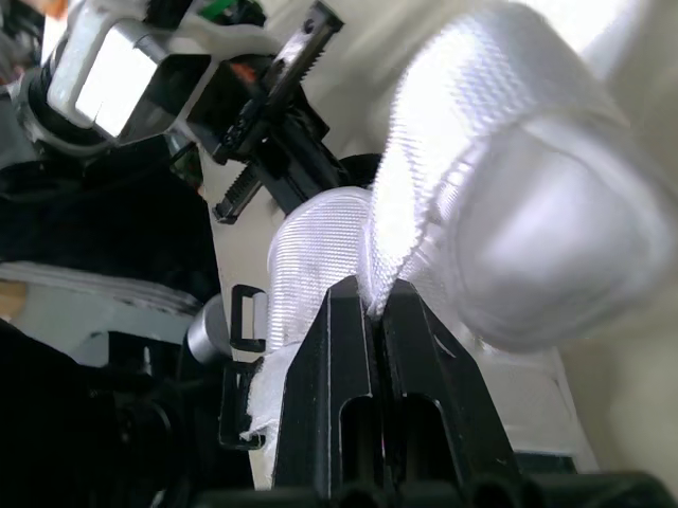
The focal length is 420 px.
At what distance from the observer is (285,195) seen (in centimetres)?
18.7

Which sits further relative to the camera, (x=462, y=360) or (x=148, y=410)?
(x=148, y=410)

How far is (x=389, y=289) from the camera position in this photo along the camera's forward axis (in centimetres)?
7.5

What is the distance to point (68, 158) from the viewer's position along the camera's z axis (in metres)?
0.286

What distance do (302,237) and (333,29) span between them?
0.084 meters

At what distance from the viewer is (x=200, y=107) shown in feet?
0.565

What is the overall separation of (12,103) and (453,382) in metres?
0.328

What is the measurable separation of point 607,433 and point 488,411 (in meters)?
0.101

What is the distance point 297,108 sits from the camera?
18.9 centimetres

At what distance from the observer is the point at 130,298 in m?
0.773

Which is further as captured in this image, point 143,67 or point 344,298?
point 143,67

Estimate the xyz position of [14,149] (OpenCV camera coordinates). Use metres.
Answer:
(-0.215, -0.070, 0.267)

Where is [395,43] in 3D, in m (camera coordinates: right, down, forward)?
(0.033, -0.130, 0.251)

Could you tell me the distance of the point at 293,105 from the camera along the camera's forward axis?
7.34 inches

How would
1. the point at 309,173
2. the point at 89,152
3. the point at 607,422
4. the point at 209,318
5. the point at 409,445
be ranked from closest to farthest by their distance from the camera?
the point at 409,445 → the point at 607,422 → the point at 309,173 → the point at 89,152 → the point at 209,318

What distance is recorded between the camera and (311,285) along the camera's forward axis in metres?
0.143

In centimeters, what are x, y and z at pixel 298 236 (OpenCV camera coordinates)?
(-1.6, -0.7, 15.2)

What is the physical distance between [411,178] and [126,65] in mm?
118

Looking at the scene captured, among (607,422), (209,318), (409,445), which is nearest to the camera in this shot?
(409,445)

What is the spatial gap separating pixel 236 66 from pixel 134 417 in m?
0.289

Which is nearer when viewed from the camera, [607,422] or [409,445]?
[409,445]

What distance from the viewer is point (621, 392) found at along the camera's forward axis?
5.21 inches

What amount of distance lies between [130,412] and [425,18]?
14.10 inches
